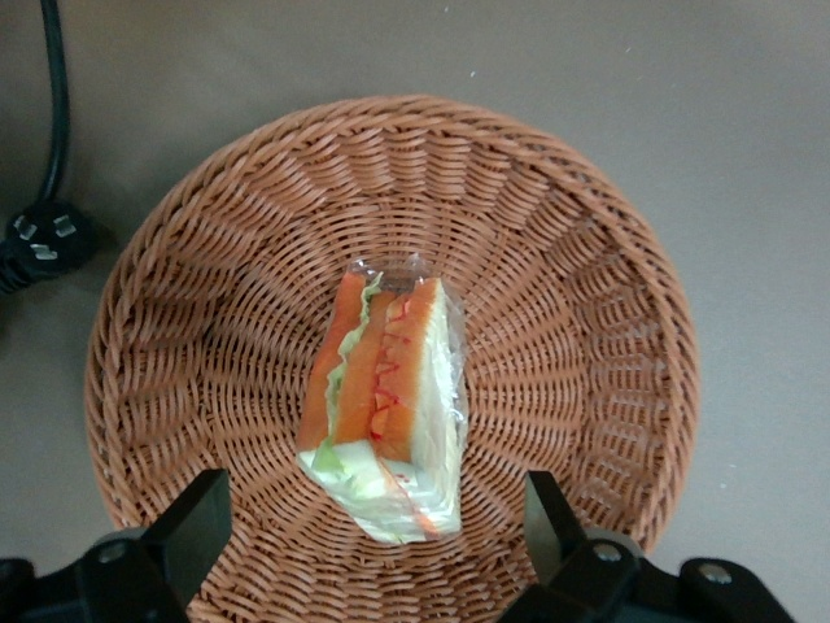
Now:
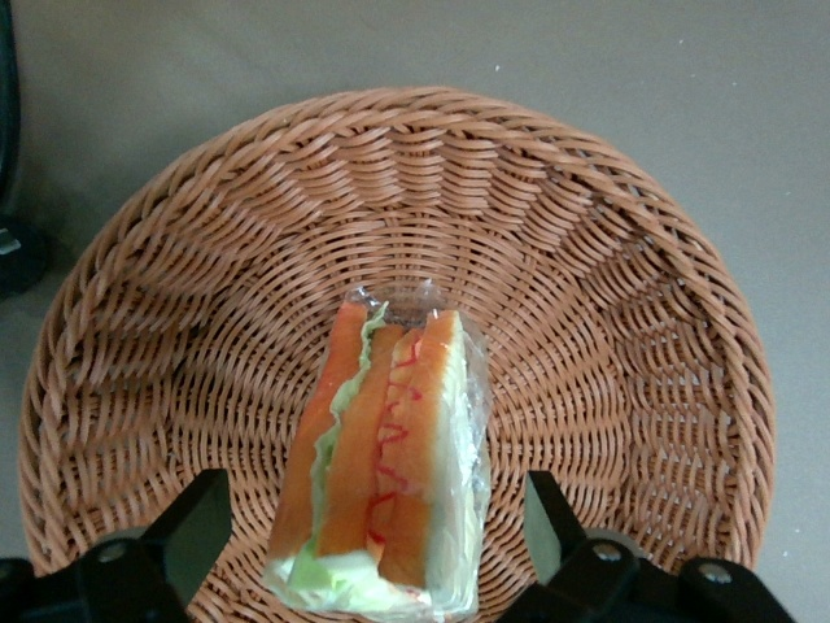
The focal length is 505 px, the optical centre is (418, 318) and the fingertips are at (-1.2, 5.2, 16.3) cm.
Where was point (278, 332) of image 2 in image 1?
[291, 300]
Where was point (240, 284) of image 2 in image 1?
[258, 260]
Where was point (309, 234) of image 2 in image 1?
[315, 217]
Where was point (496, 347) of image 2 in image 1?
[473, 309]
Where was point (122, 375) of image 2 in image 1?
[164, 336]
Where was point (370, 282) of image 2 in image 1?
[367, 256]
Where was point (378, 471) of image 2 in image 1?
[376, 393]
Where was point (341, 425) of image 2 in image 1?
[347, 363]
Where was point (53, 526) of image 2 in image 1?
[114, 456]
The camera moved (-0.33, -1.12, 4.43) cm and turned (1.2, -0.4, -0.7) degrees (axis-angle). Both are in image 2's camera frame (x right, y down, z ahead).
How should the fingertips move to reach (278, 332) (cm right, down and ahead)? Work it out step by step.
Match in image 1: (291, 300)
Lens distortion: small
With the camera's turn undone = (291, 300) rotated by (-1.2, 0.4, 0.7) degrees = (295, 309)
Shift in y = 309 - 332 = -23 px
Pixels from centre = 309 - 318 = -9 px
Depth = (focal length * move down - pixels from centre * move ahead) / shift = (505 * (-1.12) - (-9) * 4.43) / (-23) = (-565.6 - (-39.87)) / (-23) = -525.73 / (-23) = 22.9 cm
Right of the camera = (x - centre x) * depth / focal length = (278 - 418) * 22.9 / 505 = -6.3 cm
Down from the camera = (y - centre y) * depth / focal length = (332 - 318) * 22.9 / 505 = 0.6 cm
From the fingertips = (right, down, depth) - fingertips = (-6.3, 0.6, 22.9) - (-1.2, 5.2, 16.3) = (-5.1, -4.6, 6.6) cm
Between the fingers? no
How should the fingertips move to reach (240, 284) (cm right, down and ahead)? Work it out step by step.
Match in image 1: (258, 260)
Lens distortion: small
With the camera's turn undone = (258, 260) rotated by (-1.2, 0.4, 0.7) degrees = (263, 269)
Shift in x = 263 - 240 = 23 px
Pixels from centre = 263 - 418 = -155 px
Depth = (focal length * move right - pixels from centre * move ahead) / shift = (505 * (-0.33) - (-155) * 4.43) / 23 = (-166.65 - (-686.65)) / 23 = 520 / 23 = 22.6 cm
Right of the camera = (x - centre x) * depth / focal length = (240 - 418) * 22.6 / 505 = -8.0 cm
Down from the camera = (y - centre y) * depth / focal length = (284 - 318) * 22.6 / 505 = -1.5 cm
From the fingertips = (right, down, depth) - fingertips = (-8.0, -1.5, 22.6) - (-1.2, 5.2, 16.3) = (-6.8, -6.7, 6.3) cm
Between the fingers? no
